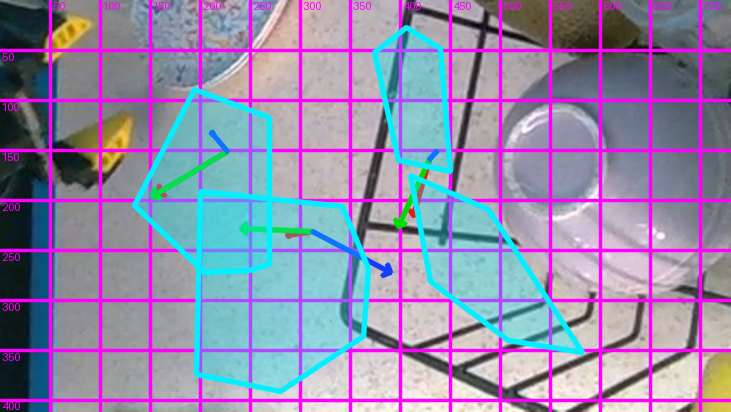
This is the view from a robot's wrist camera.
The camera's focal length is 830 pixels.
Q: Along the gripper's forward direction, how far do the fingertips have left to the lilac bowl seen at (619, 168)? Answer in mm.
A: ~223mm
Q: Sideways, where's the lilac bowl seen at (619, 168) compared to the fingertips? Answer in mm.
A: right 143mm
